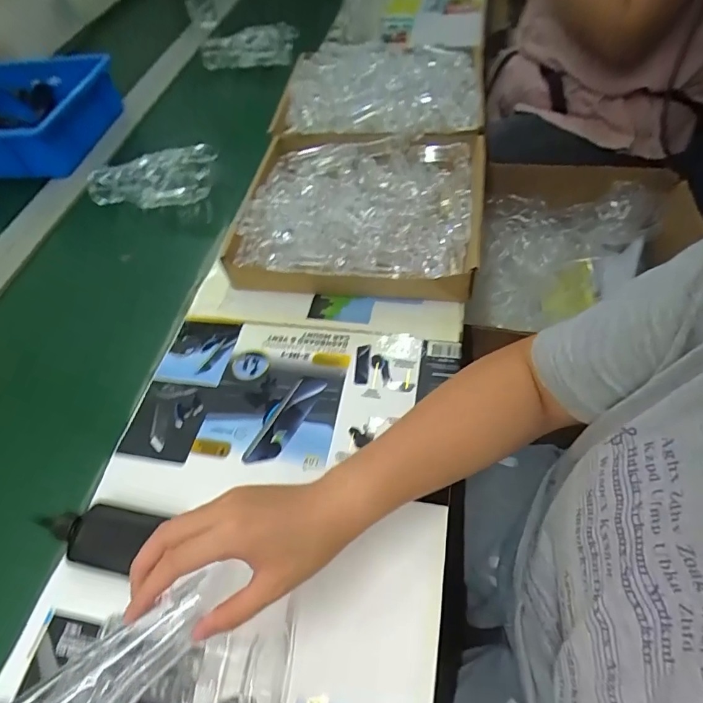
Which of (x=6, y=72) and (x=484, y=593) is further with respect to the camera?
(x=6, y=72)

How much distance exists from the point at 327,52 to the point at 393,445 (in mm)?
708

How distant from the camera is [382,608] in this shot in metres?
0.366

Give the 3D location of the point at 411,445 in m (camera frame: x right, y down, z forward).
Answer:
(0.049, 0.077, 0.372)

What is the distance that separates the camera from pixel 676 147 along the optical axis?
2.719ft

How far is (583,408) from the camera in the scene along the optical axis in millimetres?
344

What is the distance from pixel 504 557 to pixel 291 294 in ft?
1.289

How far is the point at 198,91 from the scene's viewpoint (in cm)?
112.6

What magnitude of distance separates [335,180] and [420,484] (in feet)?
1.423

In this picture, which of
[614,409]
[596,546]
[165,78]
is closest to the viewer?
[596,546]

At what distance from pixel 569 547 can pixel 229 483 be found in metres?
0.293

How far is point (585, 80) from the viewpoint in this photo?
0.721 metres

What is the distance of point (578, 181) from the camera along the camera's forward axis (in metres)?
0.785

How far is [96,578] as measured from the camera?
1.275 ft

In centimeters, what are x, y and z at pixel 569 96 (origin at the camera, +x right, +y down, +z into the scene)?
(37.6, -44.1, 78.6)

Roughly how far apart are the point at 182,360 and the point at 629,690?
47.8 centimetres

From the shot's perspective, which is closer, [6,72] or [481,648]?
[481,648]

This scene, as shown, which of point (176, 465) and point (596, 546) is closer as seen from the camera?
point (596, 546)

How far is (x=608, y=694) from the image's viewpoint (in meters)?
0.257

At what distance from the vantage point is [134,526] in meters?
0.416

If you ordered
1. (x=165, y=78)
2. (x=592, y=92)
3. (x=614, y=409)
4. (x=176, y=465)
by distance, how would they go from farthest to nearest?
1. (x=165, y=78)
2. (x=592, y=92)
3. (x=176, y=465)
4. (x=614, y=409)

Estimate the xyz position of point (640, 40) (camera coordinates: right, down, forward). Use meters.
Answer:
(0.433, -0.465, 0.681)

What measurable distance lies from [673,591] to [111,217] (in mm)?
824
